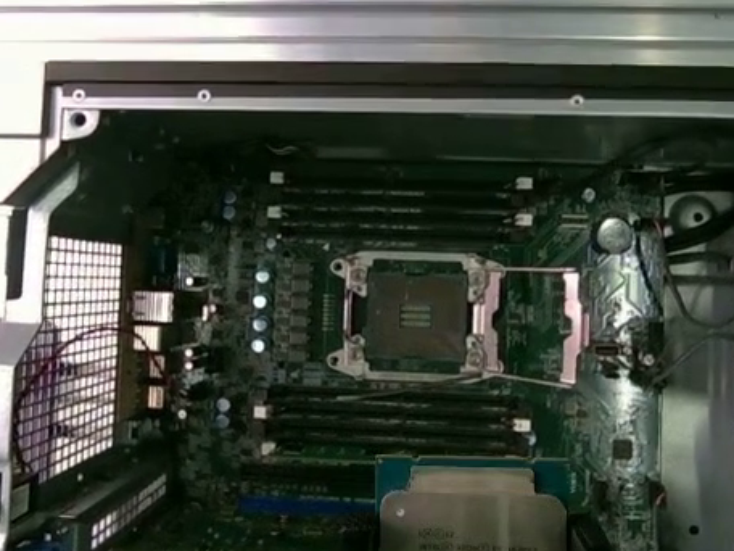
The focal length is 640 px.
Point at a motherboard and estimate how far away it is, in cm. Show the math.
Position in the image: (377, 314)
Edges: (166, 358), (657, 362)
Size in the image = sqrt((657 - 166)^2 + (362 - 358)^2) = 491 px
Real size ≈ 28.5 cm
Depth = focal length * real size / size in the image = 640 * 28.5 / 491 = 37.1 cm
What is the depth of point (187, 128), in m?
0.287
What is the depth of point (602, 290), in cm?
36.9
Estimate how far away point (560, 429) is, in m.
0.366
